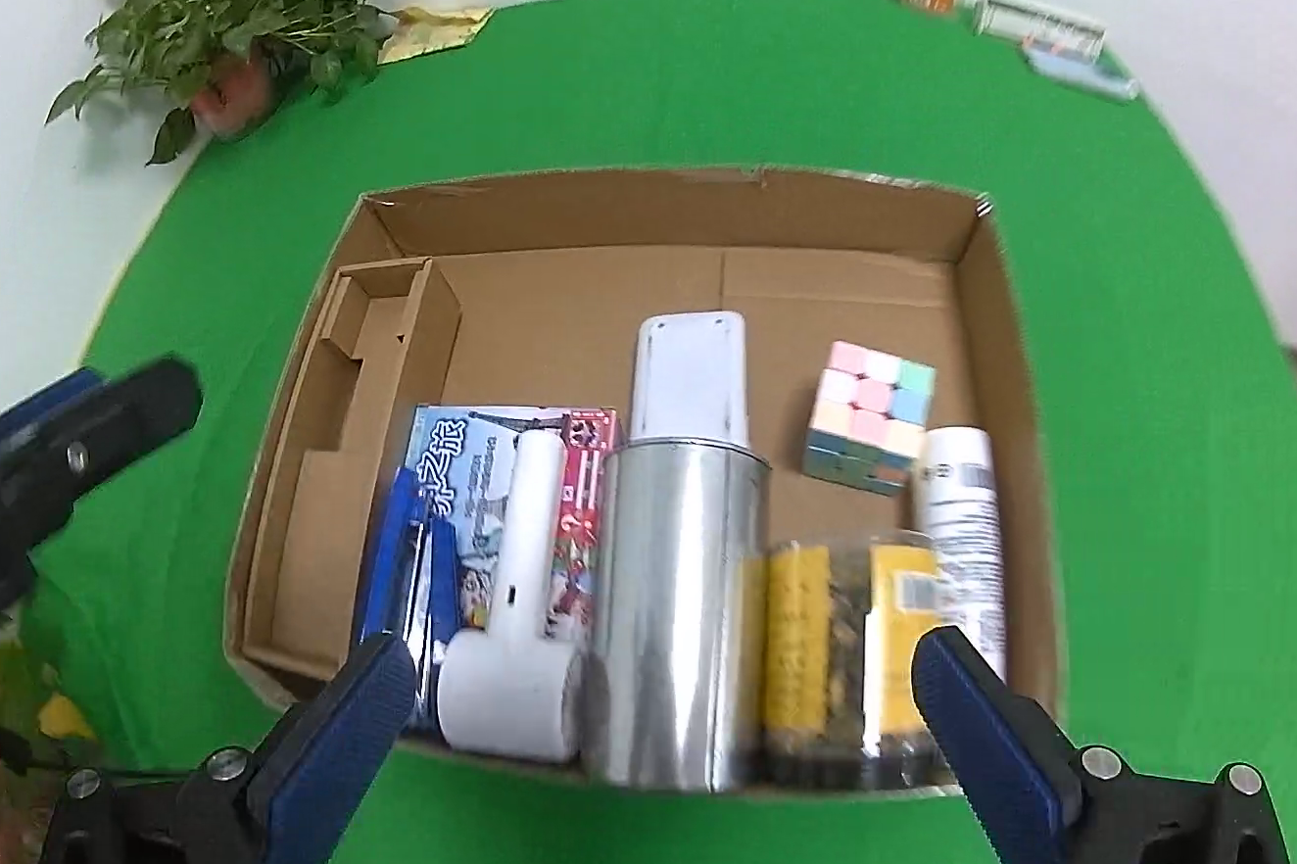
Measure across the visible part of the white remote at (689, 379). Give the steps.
Physical size ≈ 7.6 cm
Opposite edges: (633, 379), (746, 379)
Size in pixels = 746 - 633 = 113 px
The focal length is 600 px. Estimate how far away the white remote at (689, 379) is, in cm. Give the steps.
Distance from the camera = focal length × physical size / size in pixels = 600 × 7.6 / 113 = 40.4 cm
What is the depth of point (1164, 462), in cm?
32.9
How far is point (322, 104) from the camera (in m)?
0.677
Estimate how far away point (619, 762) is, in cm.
26.2
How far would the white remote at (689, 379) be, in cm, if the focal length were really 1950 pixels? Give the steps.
Distance from the camera = focal length × physical size / size in pixels = 1950 × 7.6 / 113 = 131.2 cm
